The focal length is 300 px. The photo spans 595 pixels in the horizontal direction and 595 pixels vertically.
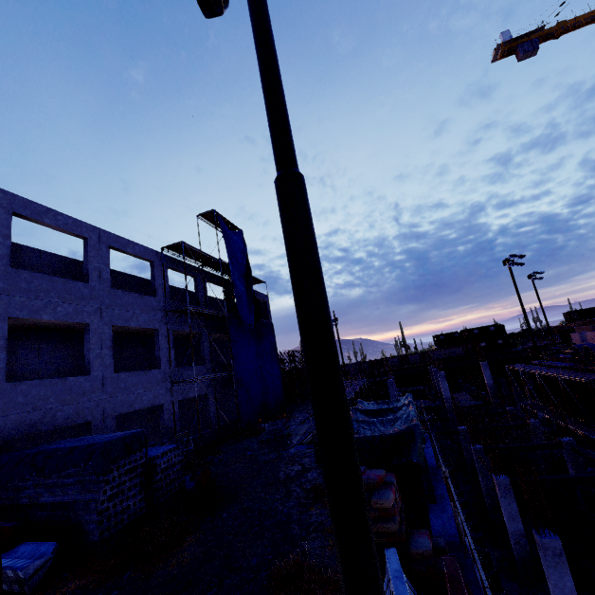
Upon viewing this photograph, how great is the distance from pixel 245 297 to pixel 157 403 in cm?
1006

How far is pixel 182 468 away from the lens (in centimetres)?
1072

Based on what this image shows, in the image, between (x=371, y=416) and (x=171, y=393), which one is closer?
(x=371, y=416)

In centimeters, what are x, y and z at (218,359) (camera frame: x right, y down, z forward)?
(-750, 588, 2875)

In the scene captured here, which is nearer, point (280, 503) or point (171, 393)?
point (280, 503)

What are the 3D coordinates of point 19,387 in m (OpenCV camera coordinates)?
(-9.38, 3.05, 10.28)

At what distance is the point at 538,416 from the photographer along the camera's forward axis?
3433 centimetres

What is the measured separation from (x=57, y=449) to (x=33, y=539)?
2.07 metres

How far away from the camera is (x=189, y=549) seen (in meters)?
7.32

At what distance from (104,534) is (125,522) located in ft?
1.95

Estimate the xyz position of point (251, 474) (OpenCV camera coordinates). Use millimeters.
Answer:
(-1793, 6885, 11823)

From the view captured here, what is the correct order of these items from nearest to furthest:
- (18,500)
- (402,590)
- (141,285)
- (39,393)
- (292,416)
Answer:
(402,590) → (18,500) → (39,393) → (141,285) → (292,416)

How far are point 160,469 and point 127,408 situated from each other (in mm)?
5401

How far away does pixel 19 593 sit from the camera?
6.65m

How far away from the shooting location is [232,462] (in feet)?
45.9

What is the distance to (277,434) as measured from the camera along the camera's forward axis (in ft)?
61.0

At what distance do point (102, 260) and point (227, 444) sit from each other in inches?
477

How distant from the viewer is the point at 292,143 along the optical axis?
132 inches

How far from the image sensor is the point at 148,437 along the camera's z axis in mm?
19432

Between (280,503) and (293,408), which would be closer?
(280,503)

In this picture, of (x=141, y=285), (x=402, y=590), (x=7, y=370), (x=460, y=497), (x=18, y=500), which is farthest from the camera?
(x=141, y=285)

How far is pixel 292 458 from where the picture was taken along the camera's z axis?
13.0 m

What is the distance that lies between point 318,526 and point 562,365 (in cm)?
2969
